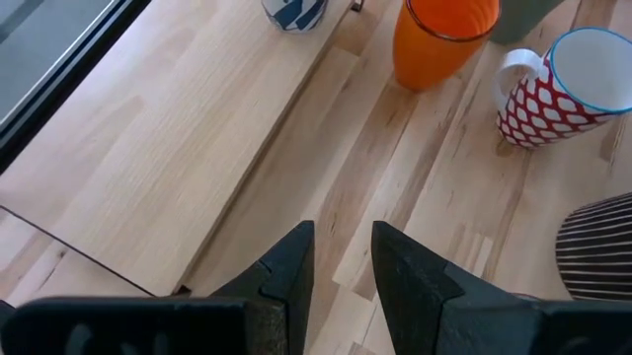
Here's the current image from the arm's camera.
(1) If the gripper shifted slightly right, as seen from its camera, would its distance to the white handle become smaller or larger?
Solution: Smaller.
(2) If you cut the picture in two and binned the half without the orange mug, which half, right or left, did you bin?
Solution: Left.
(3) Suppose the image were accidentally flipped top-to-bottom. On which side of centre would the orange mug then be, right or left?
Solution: Right.
